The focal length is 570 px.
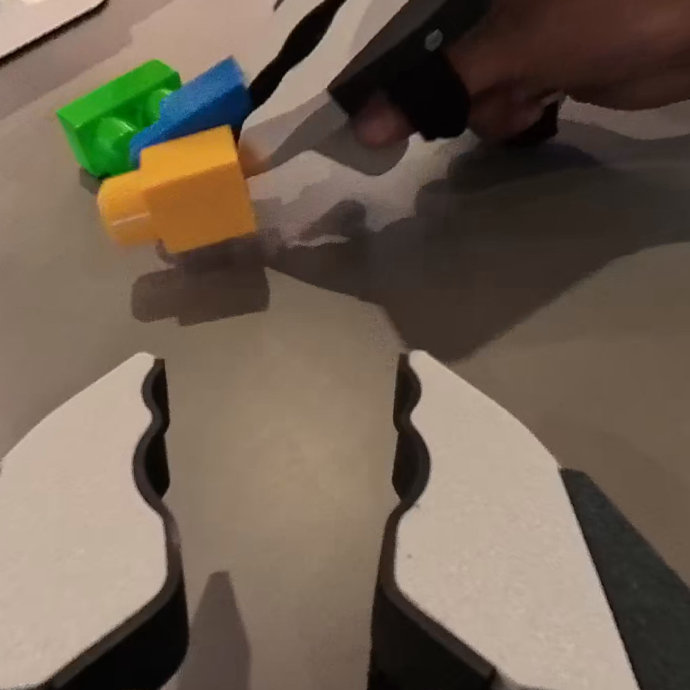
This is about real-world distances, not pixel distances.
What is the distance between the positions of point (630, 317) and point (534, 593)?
0.610ft

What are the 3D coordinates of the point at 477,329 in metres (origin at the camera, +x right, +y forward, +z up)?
(0.049, 0.231, 0.003)

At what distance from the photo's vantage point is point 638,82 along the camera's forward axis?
254mm

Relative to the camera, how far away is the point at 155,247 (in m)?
0.268

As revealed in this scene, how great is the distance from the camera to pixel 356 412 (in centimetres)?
20.8

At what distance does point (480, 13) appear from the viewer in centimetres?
19.7

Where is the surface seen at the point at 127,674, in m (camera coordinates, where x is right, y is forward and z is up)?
(-0.026, 0.062, -0.040)

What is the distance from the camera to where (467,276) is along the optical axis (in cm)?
24.9

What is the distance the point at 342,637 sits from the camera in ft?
0.523

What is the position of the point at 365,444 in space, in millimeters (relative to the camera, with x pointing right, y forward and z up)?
(6, 200, -37)

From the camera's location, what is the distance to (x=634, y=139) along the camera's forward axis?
301mm

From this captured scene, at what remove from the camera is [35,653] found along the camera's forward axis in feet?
0.189

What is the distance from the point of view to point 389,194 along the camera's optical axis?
0.285 metres
